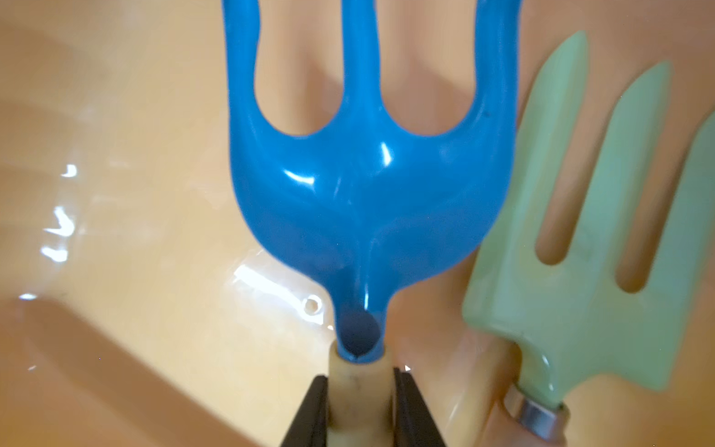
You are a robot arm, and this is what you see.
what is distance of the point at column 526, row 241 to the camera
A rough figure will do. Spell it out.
Nine centimetres
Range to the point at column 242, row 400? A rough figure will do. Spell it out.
Thirteen centimetres
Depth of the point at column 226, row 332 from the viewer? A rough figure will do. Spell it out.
Thirteen centimetres
